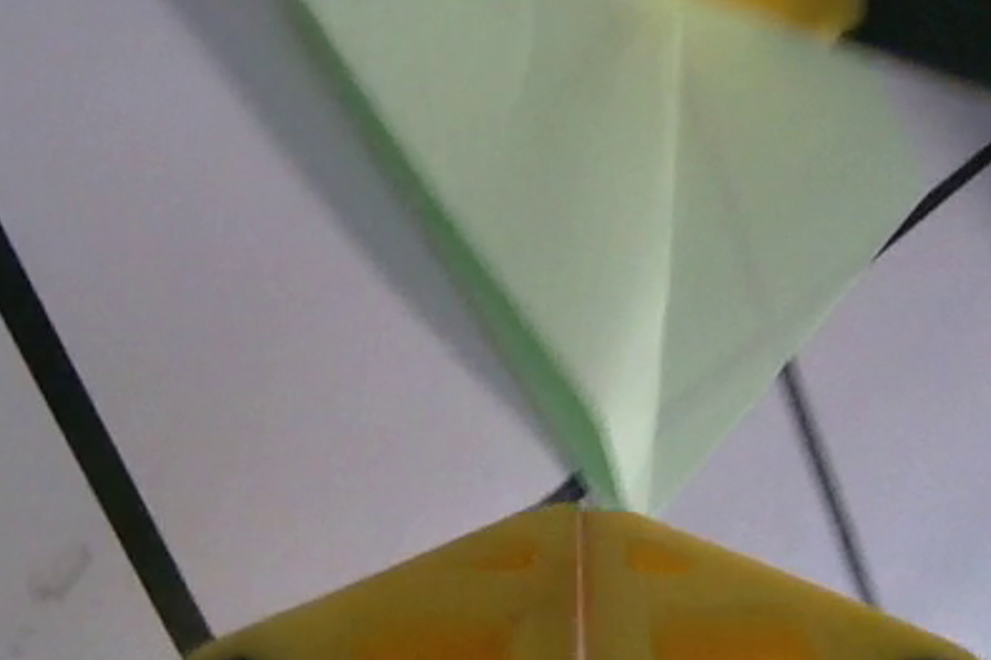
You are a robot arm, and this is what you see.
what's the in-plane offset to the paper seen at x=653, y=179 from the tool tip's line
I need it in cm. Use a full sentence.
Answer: Lining up the fingers on the paper means moving them 1.2 cm to the right and 0.5 cm up.
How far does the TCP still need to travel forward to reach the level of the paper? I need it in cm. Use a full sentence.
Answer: The approach depth from the fingertips to the paper is about 7.2 cm.
